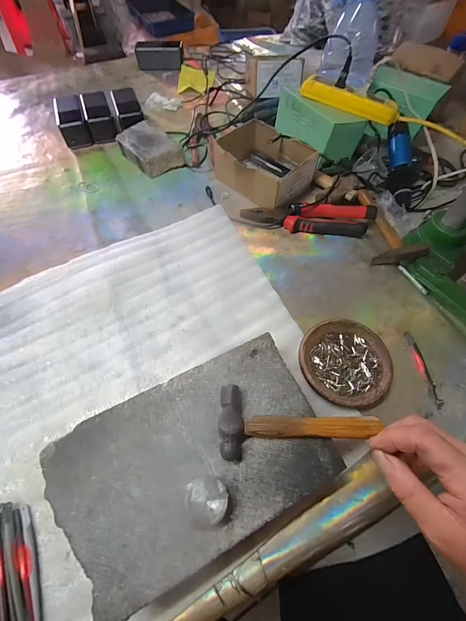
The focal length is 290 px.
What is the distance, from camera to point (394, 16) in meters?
0.782

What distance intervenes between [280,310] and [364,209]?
9.53 inches

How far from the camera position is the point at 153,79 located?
817mm

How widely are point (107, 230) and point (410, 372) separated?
51.0 cm

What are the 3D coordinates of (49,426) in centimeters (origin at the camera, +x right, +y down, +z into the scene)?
(-20.7, 13.1, 33.0)

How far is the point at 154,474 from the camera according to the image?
0.260 meters

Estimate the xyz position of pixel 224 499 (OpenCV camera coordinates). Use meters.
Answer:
(-0.007, 0.152, 0.235)

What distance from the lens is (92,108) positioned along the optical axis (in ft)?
2.089

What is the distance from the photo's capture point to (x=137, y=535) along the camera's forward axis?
0.238 meters

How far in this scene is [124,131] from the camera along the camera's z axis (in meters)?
0.603

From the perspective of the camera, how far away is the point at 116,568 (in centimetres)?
22.8

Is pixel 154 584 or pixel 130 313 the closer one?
pixel 154 584

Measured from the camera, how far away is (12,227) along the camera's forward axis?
1.665 feet

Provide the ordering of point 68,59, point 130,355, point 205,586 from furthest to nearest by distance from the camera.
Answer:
1. point 68,59
2. point 130,355
3. point 205,586

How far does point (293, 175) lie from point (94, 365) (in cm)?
42.6

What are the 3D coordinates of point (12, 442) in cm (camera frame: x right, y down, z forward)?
(-24.2, 14.5, 32.2)

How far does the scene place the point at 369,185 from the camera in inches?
22.12

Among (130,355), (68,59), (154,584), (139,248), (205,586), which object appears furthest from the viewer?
(68,59)

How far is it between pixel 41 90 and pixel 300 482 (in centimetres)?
108.1

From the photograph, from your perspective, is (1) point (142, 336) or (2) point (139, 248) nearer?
(1) point (142, 336)

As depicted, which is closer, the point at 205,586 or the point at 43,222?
the point at 205,586

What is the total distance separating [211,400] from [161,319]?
15.7cm

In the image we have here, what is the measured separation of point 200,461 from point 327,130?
568 mm
